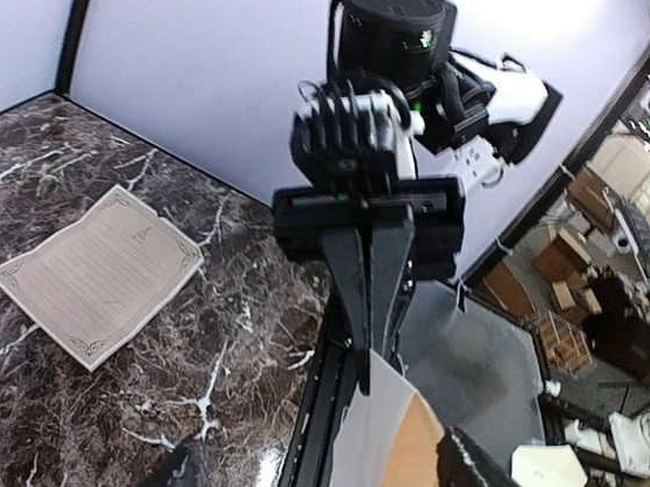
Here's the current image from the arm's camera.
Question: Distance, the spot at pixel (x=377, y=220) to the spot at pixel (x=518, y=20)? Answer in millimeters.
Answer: roughly 581 millimeters

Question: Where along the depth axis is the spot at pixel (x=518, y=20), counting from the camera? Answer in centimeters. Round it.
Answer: About 54 centimeters from the camera.

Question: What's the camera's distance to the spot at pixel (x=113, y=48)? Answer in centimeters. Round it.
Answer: 69 centimeters.

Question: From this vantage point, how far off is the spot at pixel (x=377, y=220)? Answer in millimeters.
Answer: It's about 193 millimeters away.

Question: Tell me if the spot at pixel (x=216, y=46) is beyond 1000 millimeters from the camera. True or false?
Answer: false

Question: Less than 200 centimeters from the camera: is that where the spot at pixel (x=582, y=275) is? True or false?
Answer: false

